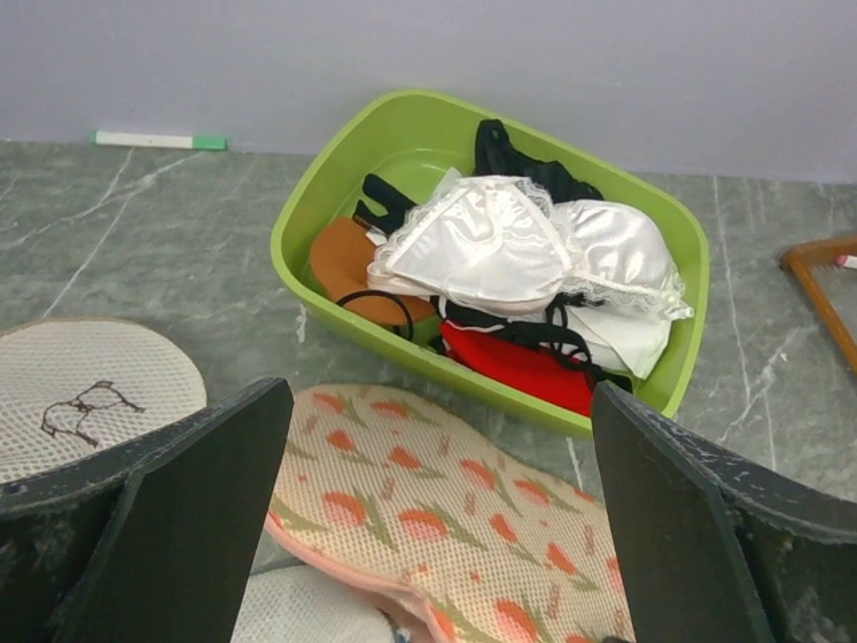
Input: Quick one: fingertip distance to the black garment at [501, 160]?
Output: 41.5cm
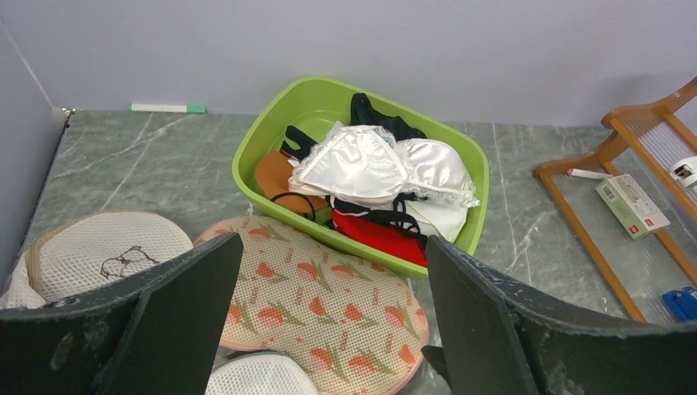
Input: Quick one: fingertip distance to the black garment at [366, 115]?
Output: 43.9cm
